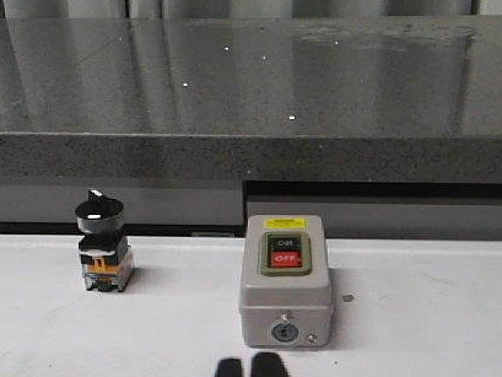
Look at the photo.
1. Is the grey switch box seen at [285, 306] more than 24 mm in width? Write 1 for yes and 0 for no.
1
